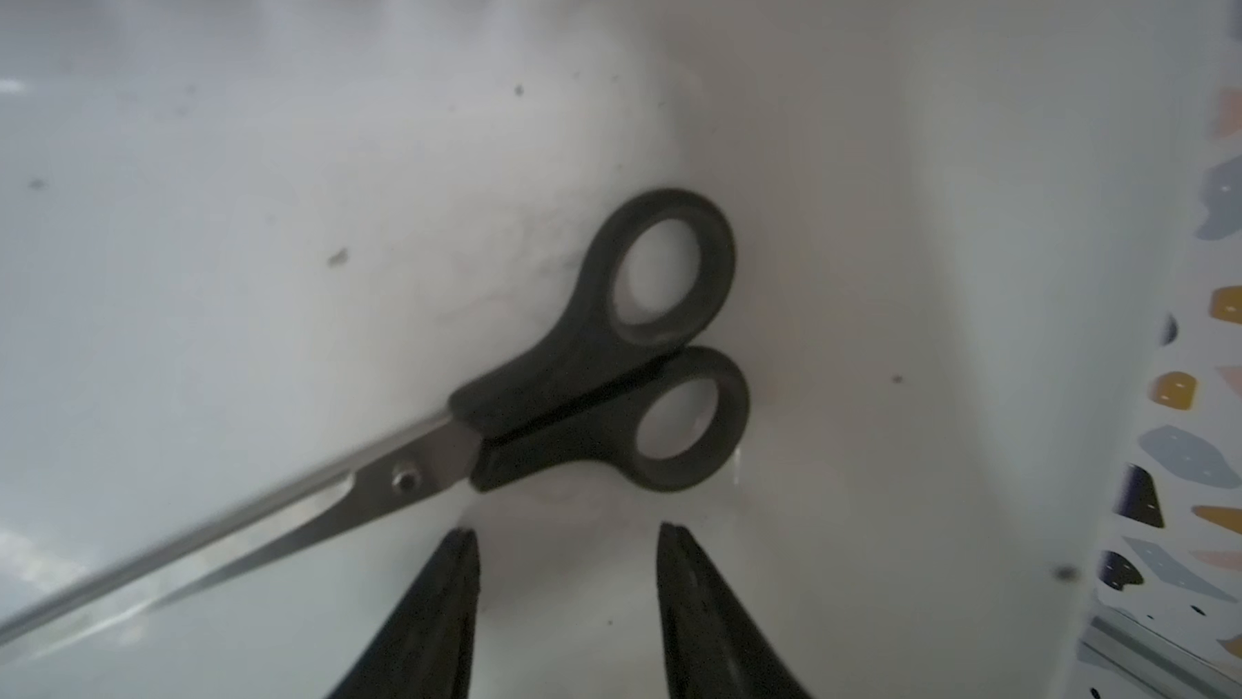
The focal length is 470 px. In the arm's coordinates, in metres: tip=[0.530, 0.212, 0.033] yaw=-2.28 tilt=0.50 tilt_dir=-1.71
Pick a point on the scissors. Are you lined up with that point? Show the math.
Scissors: at (558, 408)
Where the gripper would land: (551, 516)
Offset right in the image ~ -0.001 m
Offset up in the image ~ 0.027 m
Image right, in the arm's axes = (cos(yaw), sin(yaw)) = (cos(-2.28), sin(-2.28)) = (-0.651, -0.759)
Image up, in the arm's axes = (-sin(yaw), cos(yaw)) = (0.759, -0.651)
Move = offset right * image right + offset up * image up = -0.001 * (-0.651, -0.759) + 0.027 * (0.759, -0.651) = (0.021, -0.017) m
Target = tip + move = (0.530, 0.212) + (0.021, -0.017) = (0.551, 0.195) m
Distance to move = sqrt(0.021**2 + (-0.017)**2) = 0.027 m
Lined up (within 0.02 m)? 0.027 >= 0.02, so no
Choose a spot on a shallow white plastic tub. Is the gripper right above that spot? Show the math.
Shallow white plastic tub: at (241, 77)
Where the gripper would land: (551, 516)
Offset right in the image ~ -0.049 m
Offset up in the image ~ 0.082 m
Image right, in the arm's axes = (cos(yaw), sin(yaw)) = (cos(-2.28), sin(-2.28)) = (-0.651, -0.759)
Image up, in the arm's axes = (-sin(yaw), cos(yaw)) = (0.759, -0.651)
Move = offset right * image right + offset up * image up = -0.049 * (-0.651, -0.759) + 0.082 * (0.759, -0.651) = (0.094, -0.016) m
Target = tip + move = (0.530, 0.212) + (0.094, -0.016) = (0.624, 0.196) m
Distance to move = sqrt(0.094**2 + (-0.016)**2) = 0.095 m
Lined up (within 0.02 m)? 0.095 >= 0.02, so no
